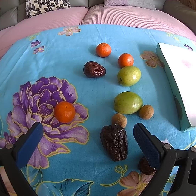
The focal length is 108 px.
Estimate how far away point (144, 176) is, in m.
0.106
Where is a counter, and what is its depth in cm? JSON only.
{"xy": [57, 54], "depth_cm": 28.3}
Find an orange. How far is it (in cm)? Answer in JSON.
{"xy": [65, 111], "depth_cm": 16.1}
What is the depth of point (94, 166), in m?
0.129
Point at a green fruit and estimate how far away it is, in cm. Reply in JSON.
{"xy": [127, 102], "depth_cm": 15.4}
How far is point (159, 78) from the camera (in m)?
0.203
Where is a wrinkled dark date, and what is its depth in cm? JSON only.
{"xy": [114, 142], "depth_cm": 12.8}
